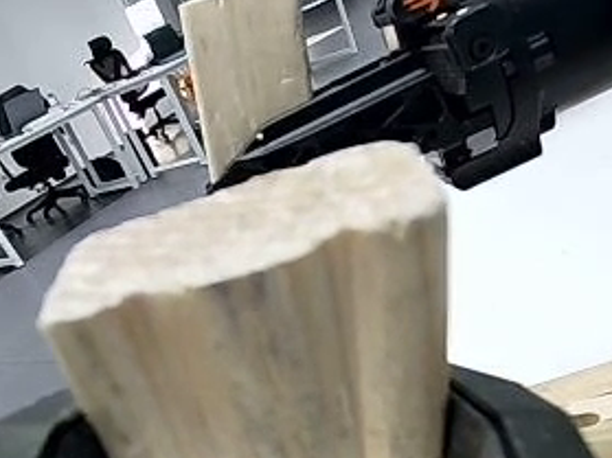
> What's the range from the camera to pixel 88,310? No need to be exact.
7cm.
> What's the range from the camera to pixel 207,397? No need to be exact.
8cm.
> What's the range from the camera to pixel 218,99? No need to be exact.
21cm.
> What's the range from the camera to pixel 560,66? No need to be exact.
21cm.
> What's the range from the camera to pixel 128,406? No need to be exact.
8cm.
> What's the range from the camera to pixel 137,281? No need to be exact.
7cm.
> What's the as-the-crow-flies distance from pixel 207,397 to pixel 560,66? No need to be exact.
17cm.
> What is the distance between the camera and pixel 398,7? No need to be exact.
22cm.
